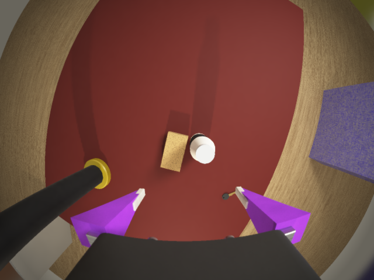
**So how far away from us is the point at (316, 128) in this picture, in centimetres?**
I'd estimate 108.5 cm.

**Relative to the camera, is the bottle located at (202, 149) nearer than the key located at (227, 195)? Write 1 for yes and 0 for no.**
1

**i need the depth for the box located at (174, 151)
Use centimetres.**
The depth is 34.3 cm.

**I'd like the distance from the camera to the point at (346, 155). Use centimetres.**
I'd say 66.0 cm.

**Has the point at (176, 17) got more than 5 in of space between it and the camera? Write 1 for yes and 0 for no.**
1

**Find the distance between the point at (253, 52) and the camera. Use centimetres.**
Roughly 33.7 cm from the viewpoint.

